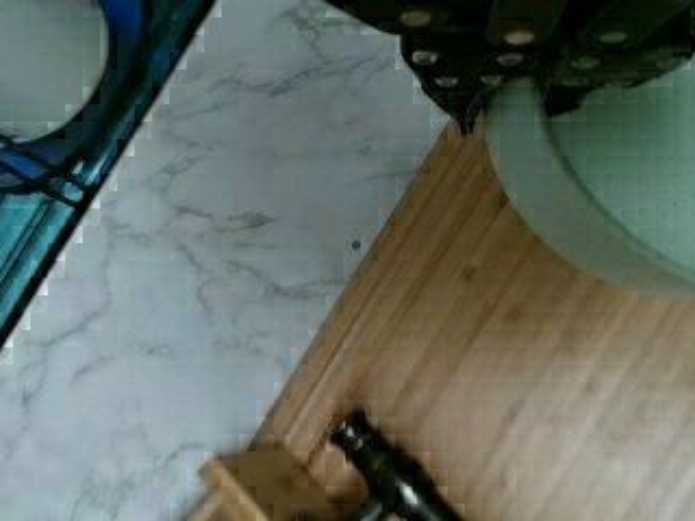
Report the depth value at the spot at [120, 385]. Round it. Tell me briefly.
Looks like 49cm.

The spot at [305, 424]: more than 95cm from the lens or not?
no

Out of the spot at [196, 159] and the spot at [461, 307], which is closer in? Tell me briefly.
The spot at [461, 307] is in front.

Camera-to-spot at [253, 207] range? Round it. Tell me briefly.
Depth: 48cm.

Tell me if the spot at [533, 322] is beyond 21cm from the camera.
yes

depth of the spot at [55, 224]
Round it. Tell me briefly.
It's 53cm away.

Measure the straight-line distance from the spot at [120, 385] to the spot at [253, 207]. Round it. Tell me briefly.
Straight line: 16cm.

